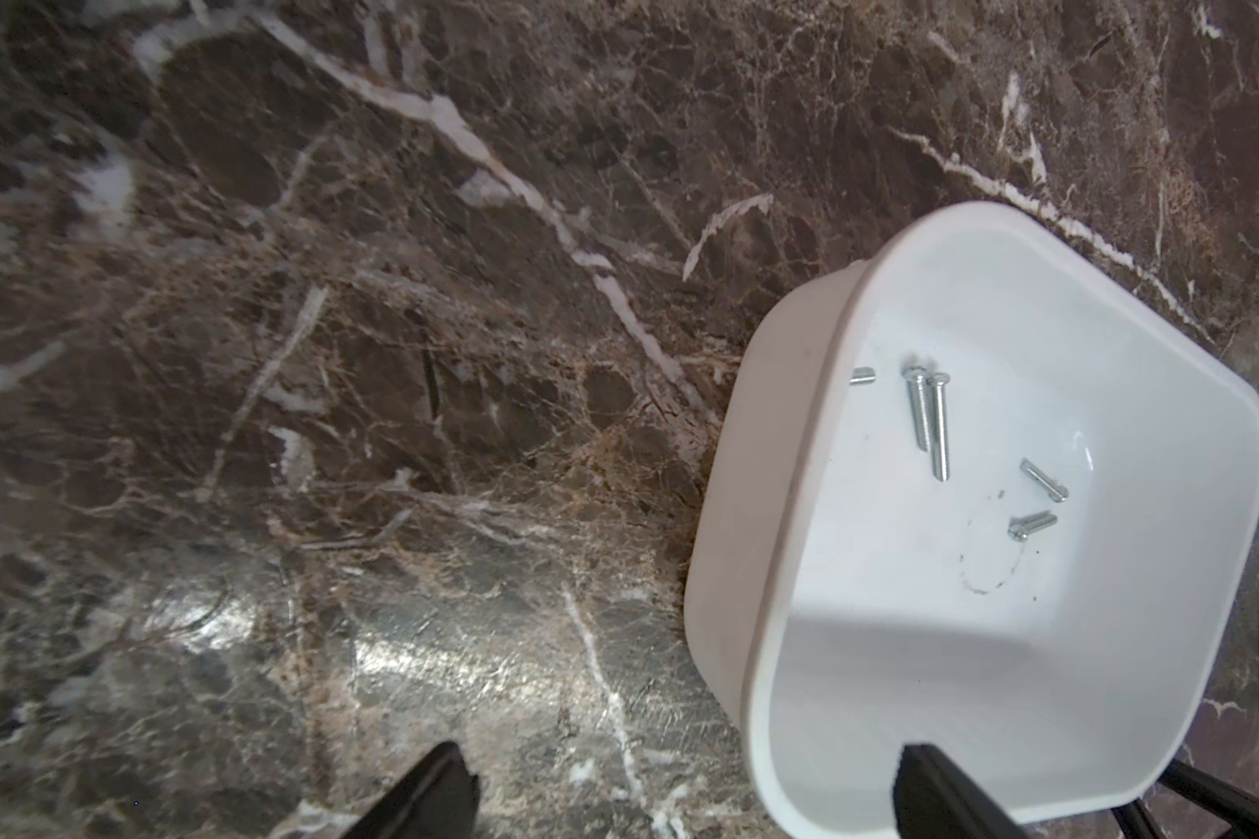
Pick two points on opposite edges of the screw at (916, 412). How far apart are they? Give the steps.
True span ≈ 3.1 cm
Edges: (915, 365), (918, 446)
Apparent span = √((918 - 915)² + (446 - 365)²) = 81 px
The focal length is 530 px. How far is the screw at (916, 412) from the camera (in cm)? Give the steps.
Depth = focal length · true span / apparent span = 530 · 3.1 / 81 = 20.3 cm
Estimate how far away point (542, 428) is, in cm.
15.5
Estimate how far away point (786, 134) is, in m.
0.17
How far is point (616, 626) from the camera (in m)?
0.18
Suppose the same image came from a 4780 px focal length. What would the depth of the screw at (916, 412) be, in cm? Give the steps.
Depth = focal length · true span / apparent span = 4780 · 3.1 / 81 = 182.9 cm
